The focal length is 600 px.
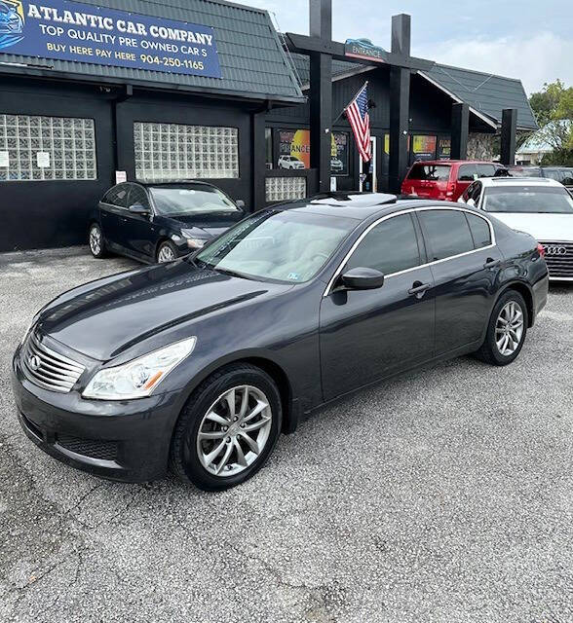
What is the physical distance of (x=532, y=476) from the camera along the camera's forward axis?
3395 millimetres

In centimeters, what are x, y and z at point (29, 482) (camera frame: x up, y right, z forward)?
(-94, -142, 329)

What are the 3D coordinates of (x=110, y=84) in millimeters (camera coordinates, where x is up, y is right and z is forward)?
(4375, -3382, 11461)

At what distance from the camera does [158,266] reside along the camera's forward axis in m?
4.59

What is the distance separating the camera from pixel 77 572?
258 cm

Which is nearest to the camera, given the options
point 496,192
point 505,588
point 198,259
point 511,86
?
point 505,588

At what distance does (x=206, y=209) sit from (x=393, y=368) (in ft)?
19.9

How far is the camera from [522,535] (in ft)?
9.32

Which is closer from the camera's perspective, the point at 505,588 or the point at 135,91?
the point at 505,588

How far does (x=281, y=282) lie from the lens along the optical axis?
3.76 meters

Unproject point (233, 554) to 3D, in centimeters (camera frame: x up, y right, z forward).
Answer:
(-110, -24, 271)

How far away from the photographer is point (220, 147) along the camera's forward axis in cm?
1407

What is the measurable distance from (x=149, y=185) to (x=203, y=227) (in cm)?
173

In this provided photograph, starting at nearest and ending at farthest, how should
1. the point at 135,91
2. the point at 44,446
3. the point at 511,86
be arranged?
the point at 44,446, the point at 135,91, the point at 511,86

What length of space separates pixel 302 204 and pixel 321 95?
11417 mm

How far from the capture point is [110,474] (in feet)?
9.58

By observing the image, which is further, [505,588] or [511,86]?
[511,86]

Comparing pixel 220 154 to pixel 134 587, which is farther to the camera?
pixel 220 154

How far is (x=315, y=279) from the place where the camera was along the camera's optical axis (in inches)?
146

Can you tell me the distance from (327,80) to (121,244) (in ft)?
26.8

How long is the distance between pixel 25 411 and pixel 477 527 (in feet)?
7.84

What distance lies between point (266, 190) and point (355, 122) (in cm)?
332

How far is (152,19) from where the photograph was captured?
39.7 feet
